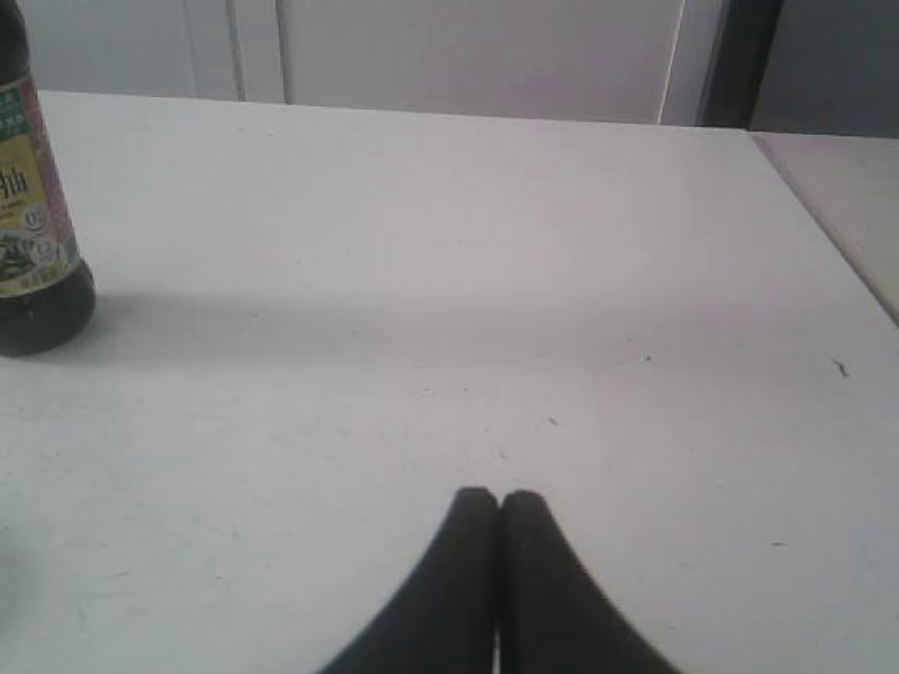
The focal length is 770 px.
Moving straight along its axis, the tool tip reaches the level of the bottle near <35, 235> after 25 centimeters.
Relative to my fingers, the bottle near <35, 235> is on my left.
